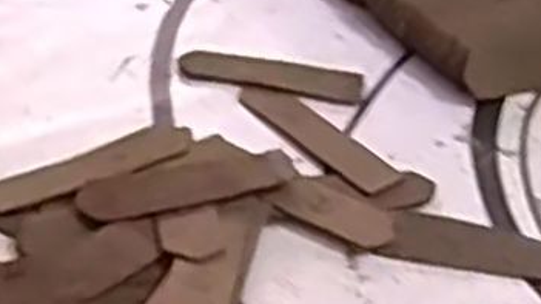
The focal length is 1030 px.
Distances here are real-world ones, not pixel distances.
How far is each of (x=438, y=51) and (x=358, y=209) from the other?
0.131 meters

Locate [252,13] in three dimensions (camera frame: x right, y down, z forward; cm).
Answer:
(-1.1, -8.2, 61.1)

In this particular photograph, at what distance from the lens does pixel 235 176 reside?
19.00 inches

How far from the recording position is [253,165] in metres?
0.491

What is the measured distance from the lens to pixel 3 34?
56.9 cm

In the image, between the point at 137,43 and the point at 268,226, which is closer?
the point at 268,226

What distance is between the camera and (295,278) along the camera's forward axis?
44.9 centimetres

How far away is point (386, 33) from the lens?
23.65 inches

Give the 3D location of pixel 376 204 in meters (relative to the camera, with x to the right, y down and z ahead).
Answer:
(0.050, 0.025, 0.489)

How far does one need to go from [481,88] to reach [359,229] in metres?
0.138

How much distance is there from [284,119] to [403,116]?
6.5 cm

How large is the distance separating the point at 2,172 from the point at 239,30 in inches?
6.89

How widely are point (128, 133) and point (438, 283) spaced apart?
170mm

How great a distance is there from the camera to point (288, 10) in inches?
24.34

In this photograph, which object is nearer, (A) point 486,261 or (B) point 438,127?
(A) point 486,261

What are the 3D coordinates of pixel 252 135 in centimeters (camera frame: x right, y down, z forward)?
(-0.9, -0.9, 52.1)

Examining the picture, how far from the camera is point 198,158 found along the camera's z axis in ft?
1.626

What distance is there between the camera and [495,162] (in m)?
0.528

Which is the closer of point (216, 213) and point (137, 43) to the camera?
point (216, 213)

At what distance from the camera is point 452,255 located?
0.471 m

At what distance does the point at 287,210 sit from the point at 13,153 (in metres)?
0.136
